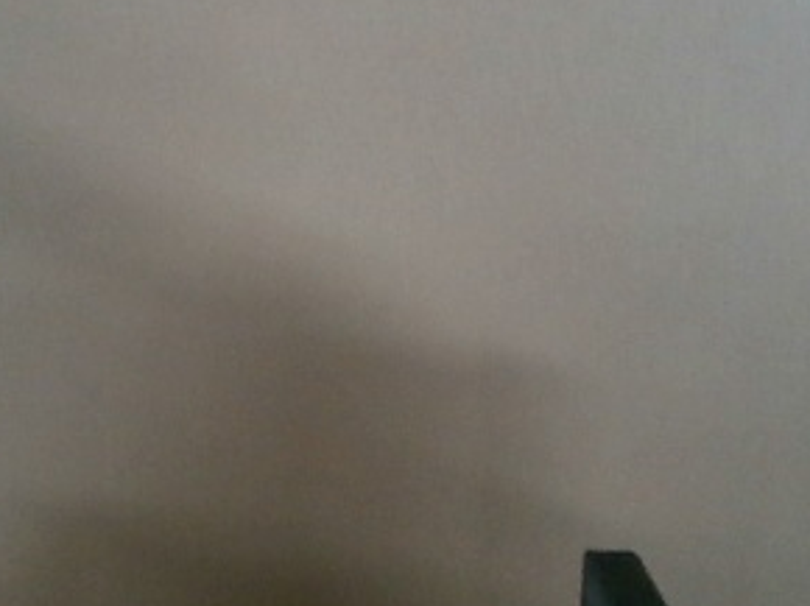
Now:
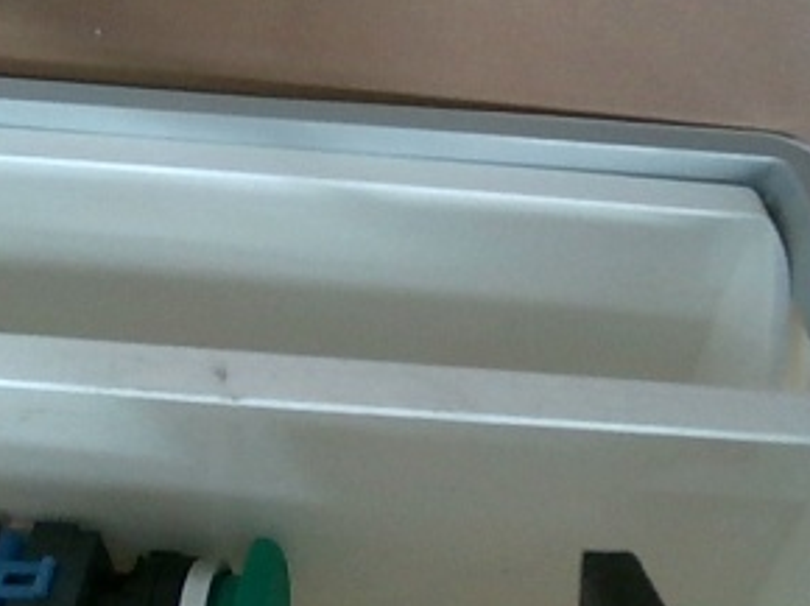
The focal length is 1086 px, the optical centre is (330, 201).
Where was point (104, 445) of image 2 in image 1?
out of view
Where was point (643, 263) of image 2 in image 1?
out of view
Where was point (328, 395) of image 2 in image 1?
out of view
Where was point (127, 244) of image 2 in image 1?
out of view
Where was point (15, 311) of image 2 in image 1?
out of view
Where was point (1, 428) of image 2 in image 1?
out of view
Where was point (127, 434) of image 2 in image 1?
out of view
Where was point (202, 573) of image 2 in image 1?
out of view
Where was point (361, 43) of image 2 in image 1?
out of view
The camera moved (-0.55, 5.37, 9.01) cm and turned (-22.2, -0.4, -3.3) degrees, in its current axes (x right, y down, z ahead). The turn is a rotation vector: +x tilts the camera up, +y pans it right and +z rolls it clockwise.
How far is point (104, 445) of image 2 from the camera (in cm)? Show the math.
In image 1: out of view, so can't triangulate
Depth ≈ 20.9 cm
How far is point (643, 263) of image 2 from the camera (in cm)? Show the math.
In image 1: out of view, so can't triangulate
Depth ≈ 25.7 cm
